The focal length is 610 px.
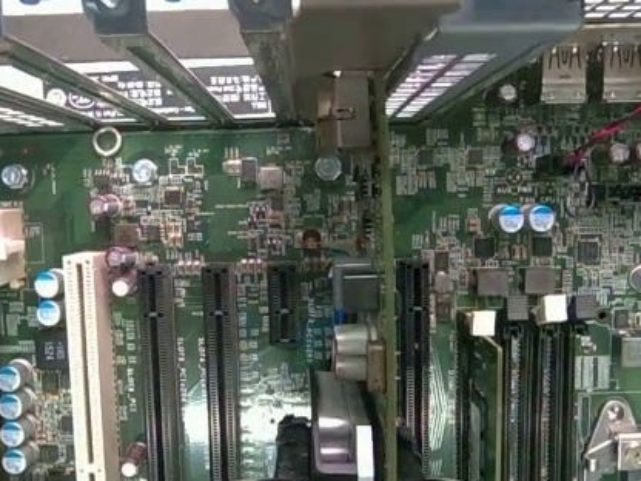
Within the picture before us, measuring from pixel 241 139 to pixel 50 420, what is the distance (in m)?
0.111

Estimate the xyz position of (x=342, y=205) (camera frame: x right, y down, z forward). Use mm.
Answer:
(7, -11, 194)

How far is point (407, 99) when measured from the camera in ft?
0.486

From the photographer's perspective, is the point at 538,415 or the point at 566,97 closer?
the point at 566,97

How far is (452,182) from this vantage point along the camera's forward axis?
7.63 inches

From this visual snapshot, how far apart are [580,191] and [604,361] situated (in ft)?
0.184

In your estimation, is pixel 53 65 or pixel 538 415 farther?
pixel 538 415

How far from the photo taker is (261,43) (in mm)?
96

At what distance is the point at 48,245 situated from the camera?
0.192 metres

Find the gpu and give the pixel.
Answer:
[381, 261]

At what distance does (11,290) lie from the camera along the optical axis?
7.59 inches

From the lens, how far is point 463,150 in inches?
7.61

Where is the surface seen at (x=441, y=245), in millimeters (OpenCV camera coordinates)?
(39, 2, 195)

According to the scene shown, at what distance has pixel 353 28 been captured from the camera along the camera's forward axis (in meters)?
0.093

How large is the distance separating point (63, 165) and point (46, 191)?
10 millimetres

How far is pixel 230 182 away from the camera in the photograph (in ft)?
0.631

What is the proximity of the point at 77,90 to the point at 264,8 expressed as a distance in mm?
61
